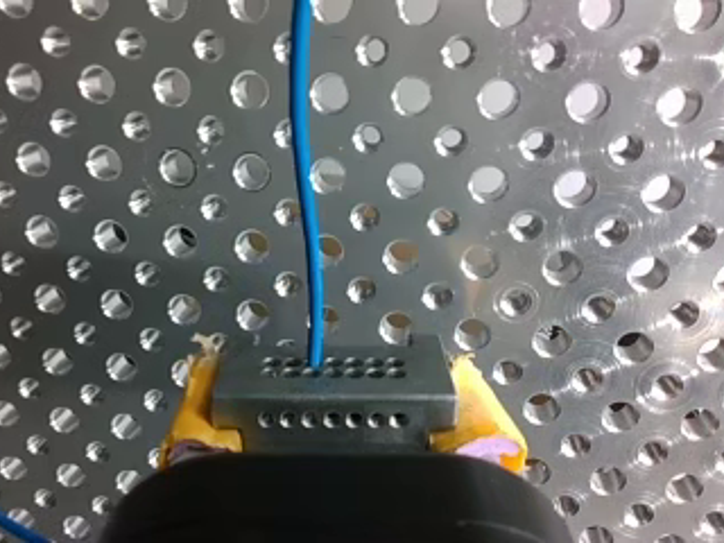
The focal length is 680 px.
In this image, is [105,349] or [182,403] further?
[105,349]

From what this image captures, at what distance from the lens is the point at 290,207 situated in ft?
0.588

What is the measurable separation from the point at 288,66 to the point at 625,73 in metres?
0.078

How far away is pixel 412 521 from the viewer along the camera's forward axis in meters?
0.081

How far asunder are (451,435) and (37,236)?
0.132 m

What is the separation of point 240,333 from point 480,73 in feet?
0.305

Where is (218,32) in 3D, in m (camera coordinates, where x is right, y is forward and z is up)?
(-0.035, 0.166, 0.058)

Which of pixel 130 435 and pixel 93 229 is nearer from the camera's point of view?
pixel 93 229

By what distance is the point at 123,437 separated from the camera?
20.5 cm

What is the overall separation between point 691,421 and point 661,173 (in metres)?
0.069

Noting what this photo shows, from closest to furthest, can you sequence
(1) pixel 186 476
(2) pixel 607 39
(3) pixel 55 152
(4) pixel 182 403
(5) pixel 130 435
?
(1) pixel 186 476
(4) pixel 182 403
(2) pixel 607 39
(3) pixel 55 152
(5) pixel 130 435

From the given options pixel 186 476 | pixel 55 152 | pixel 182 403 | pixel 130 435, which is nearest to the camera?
pixel 186 476

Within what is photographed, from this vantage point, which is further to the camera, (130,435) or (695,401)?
(130,435)

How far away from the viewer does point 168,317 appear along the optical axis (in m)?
0.191

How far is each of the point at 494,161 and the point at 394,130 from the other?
1.00 inches

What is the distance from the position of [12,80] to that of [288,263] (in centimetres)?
8.6

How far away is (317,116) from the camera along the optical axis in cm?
17.0

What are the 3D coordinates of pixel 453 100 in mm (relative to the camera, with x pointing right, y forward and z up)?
(22, 165, 41)

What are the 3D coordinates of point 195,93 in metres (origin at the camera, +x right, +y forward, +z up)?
(-0.042, 0.171, 0.045)

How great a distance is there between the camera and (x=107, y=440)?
0.206 m

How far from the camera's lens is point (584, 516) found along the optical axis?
0.647 feet

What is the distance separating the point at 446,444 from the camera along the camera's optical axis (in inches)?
4.84

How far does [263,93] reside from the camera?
16.9 centimetres
